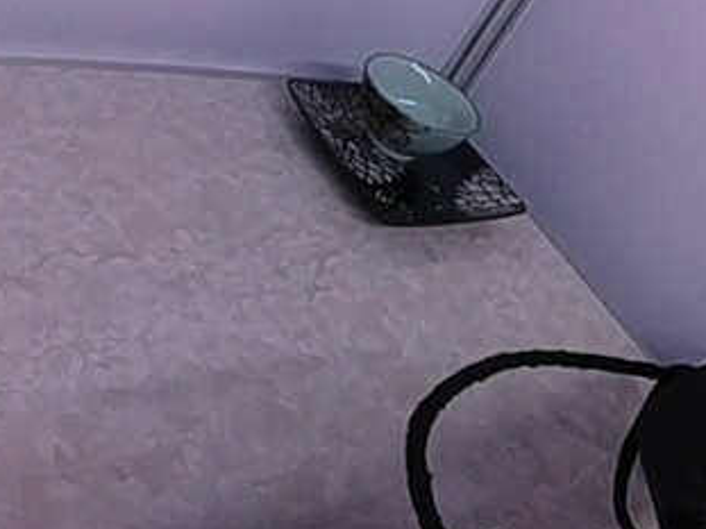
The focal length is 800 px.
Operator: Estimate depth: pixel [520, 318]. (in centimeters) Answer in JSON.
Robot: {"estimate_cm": 65.9}
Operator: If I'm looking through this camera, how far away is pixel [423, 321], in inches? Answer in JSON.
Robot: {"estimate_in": 23.4}
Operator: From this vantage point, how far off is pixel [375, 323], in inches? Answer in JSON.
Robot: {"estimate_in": 22.4}
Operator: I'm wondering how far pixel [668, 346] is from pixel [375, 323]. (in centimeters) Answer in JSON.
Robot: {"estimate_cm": 37.6}
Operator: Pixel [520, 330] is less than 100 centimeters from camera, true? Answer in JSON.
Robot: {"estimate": true}
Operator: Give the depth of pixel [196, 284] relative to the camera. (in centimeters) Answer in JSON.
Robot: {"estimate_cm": 51.4}
